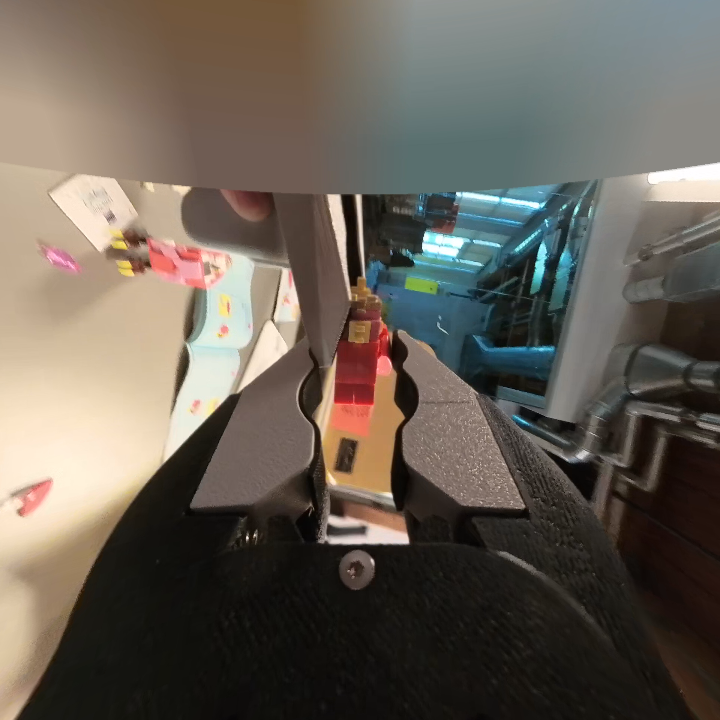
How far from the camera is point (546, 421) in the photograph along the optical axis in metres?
3.267

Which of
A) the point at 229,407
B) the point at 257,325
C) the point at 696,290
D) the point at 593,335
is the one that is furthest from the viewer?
the point at 593,335

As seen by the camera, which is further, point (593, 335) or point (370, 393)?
point (593, 335)

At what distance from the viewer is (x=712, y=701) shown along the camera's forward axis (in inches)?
65.57

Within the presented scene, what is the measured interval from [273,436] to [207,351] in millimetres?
419

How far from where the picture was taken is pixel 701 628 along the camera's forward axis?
203.8cm

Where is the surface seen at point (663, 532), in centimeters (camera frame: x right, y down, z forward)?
(243.1, 138.0, 241.9)

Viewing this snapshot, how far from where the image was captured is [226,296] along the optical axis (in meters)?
0.453

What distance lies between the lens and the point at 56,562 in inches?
11.75

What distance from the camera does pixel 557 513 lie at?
62 millimetres

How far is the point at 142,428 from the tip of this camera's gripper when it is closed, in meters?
0.353

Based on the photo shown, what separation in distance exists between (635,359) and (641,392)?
10.53 inches

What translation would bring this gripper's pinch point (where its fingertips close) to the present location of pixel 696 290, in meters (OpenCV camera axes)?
(2.197, -0.438, 1.818)

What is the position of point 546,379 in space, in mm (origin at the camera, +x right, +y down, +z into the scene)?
(2350, 248, 3812)

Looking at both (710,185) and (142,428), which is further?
(710,185)

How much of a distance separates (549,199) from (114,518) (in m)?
6.322

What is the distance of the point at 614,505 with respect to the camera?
8.412 ft

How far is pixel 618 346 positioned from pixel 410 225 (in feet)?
8.452

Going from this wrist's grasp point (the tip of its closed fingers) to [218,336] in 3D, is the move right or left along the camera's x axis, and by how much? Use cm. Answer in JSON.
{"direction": "left", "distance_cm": 20.7}

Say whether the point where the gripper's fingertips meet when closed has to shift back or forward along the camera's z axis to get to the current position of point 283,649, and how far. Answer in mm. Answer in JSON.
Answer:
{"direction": "back", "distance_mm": 111}

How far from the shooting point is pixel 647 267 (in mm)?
2638

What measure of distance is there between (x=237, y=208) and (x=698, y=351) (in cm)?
379.0

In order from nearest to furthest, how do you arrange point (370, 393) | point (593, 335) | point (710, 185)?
point (370, 393), point (710, 185), point (593, 335)

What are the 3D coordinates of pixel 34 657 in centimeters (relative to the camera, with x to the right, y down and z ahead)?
(-32.2, 29.4, 29.9)

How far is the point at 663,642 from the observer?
2.020 metres

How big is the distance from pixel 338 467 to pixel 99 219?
53.0cm

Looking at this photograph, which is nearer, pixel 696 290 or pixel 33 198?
pixel 33 198
